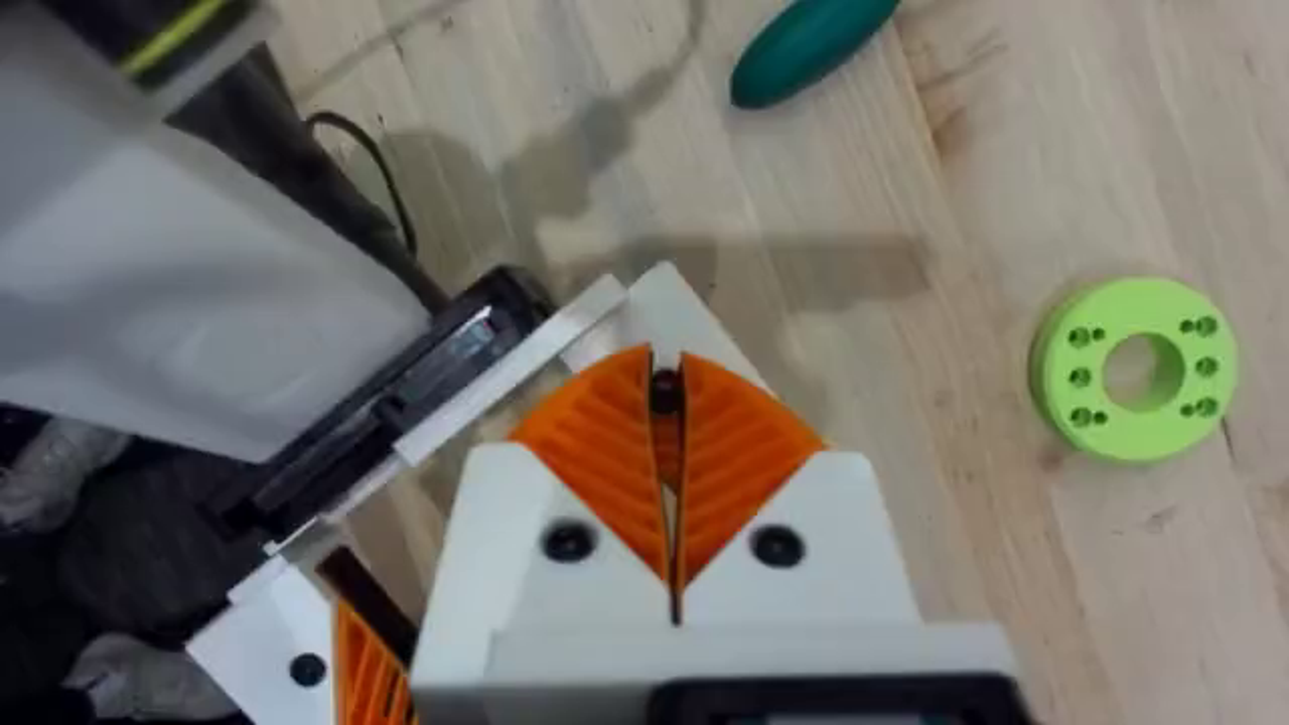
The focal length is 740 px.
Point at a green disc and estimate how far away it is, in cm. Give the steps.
Pixel: (1142, 429)
Edges: (1030, 369), (1235, 369)
Span in pixels = 1235 - 1030 = 205 px
Actual span ≈ 9.3 cm
Depth = focal length × actual span / span in pixels = 740 × 9.3 / 205 = 33.6 cm
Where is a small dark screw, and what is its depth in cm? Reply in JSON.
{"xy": [776, 542], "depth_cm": 12.2}
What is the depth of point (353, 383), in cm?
18.1
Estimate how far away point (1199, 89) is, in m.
0.350
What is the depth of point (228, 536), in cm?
18.7
